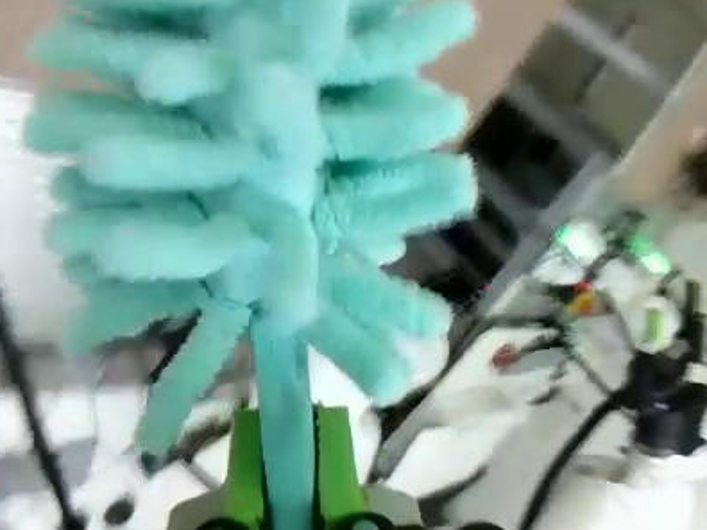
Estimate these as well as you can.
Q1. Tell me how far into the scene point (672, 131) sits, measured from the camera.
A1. 1649 mm.

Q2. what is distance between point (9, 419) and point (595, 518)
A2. 847 mm.

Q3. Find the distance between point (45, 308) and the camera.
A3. 938 mm.

